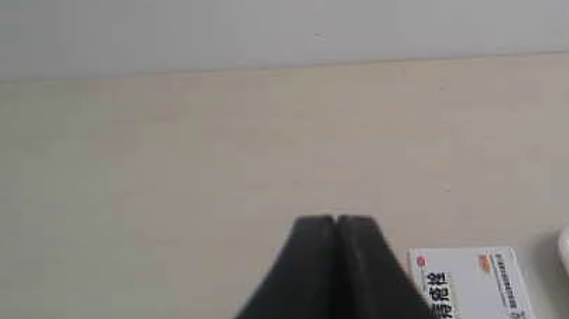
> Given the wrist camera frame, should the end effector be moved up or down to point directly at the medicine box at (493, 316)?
Down.
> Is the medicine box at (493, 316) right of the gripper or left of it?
Right.
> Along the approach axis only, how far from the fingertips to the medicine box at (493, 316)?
213 mm.
